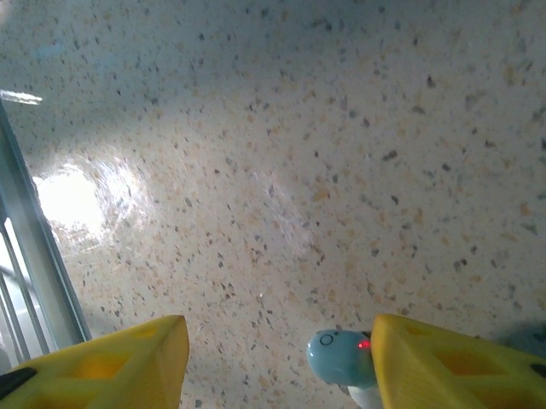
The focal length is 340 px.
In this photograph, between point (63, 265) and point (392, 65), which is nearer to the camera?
point (392, 65)

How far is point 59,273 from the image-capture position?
20.6 cm

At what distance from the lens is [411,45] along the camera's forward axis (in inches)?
3.61

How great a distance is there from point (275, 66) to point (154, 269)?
0.104m

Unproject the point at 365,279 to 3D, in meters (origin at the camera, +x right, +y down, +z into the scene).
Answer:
(0.028, 0.022, 0.104)

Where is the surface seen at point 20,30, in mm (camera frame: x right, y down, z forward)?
(-154, -108, 201)

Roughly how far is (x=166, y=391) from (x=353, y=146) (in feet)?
0.272

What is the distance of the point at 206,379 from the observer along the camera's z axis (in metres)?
0.144

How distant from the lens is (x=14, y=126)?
0.215 metres

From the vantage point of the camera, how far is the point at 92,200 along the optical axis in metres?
0.176

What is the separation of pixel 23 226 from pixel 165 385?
0.207 m

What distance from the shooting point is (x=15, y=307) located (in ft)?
0.777

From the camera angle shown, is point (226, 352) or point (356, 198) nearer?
point (356, 198)

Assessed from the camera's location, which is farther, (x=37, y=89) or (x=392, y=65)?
(x=37, y=89)

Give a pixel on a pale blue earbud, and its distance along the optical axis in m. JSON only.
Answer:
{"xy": [339, 355], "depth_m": 0.099}

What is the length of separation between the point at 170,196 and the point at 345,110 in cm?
8.4

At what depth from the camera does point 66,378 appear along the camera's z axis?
0.061 metres

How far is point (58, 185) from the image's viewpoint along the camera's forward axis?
193mm
